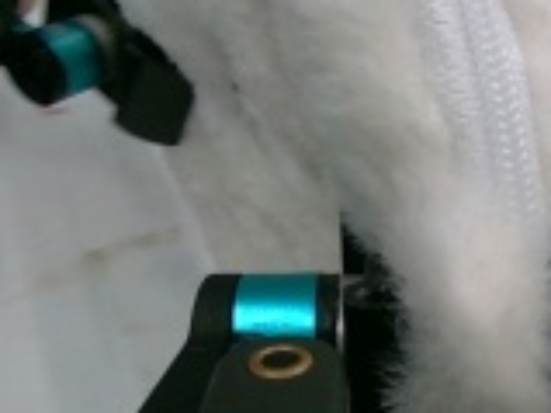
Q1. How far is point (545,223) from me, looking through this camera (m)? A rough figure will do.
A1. 0.09 m

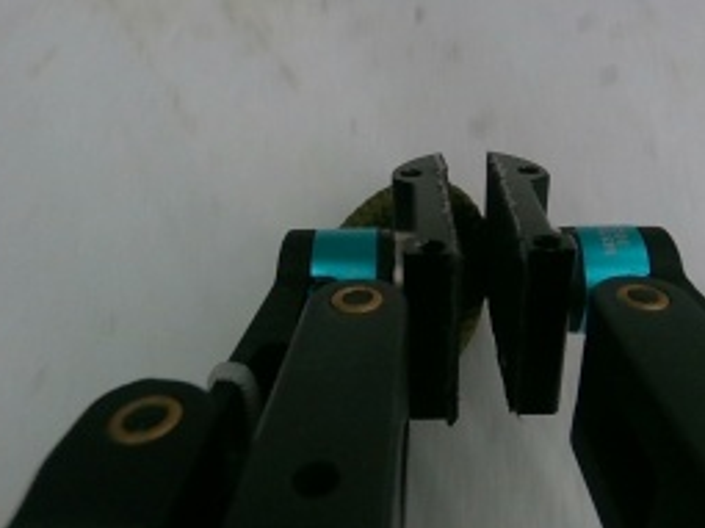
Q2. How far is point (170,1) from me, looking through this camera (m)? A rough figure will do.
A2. 0.14 m

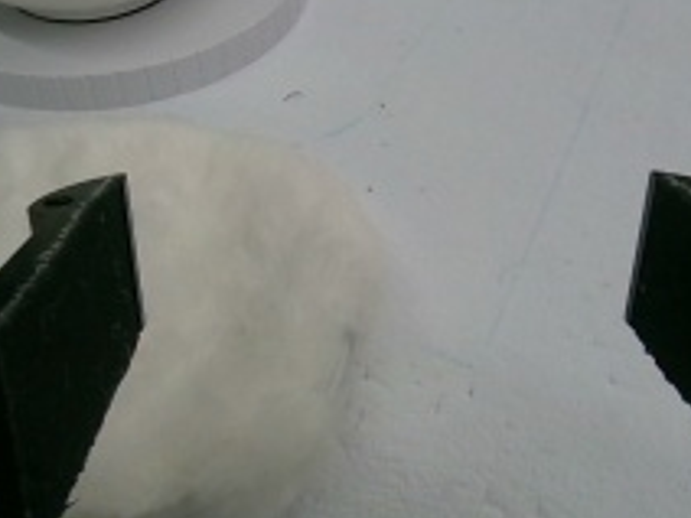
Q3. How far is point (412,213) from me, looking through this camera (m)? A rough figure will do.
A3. 0.23 m

